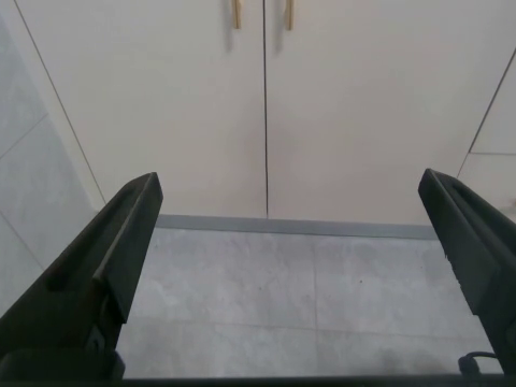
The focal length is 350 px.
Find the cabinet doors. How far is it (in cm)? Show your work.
Pixel: (375, 109)
Endpoints: (268, 112), (484, 112)
Size in the image = 484 - 268 = 216 px
True size ≈ 40.1 cm
Distance = focal length × true size / size in the image = 350 × 40.1 / 216 = 65.0 cm
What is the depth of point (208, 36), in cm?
57.6
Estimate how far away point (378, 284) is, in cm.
86.5
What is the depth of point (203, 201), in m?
0.849
